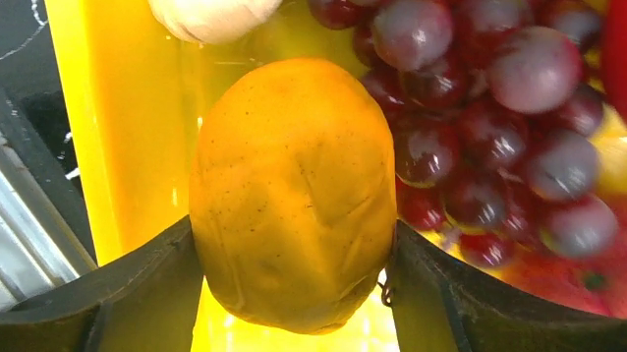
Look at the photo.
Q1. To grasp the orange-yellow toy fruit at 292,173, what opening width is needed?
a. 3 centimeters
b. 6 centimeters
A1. b. 6 centimeters

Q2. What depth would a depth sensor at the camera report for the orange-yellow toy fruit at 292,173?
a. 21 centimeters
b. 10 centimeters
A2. b. 10 centimeters

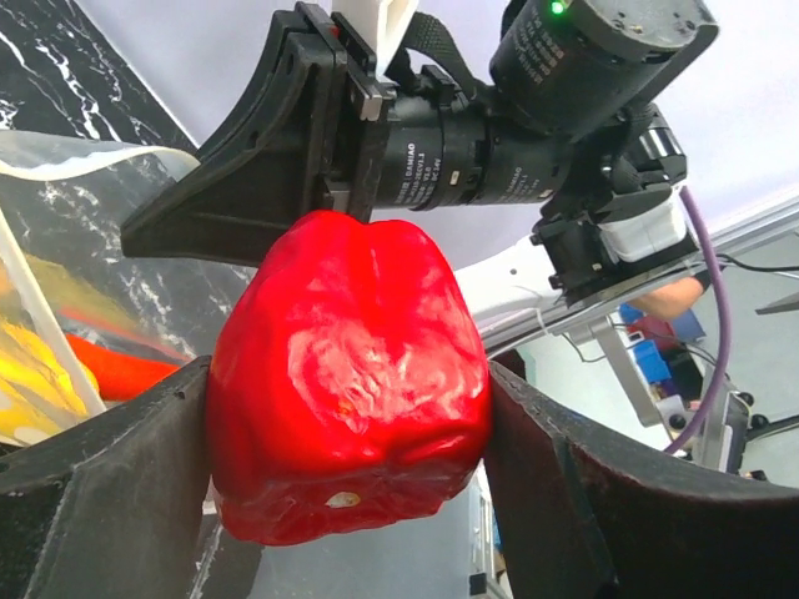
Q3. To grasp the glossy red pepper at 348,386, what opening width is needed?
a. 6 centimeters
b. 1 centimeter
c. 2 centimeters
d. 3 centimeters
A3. a. 6 centimeters

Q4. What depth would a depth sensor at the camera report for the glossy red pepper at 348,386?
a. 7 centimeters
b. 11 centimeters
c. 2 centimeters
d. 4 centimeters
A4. b. 11 centimeters

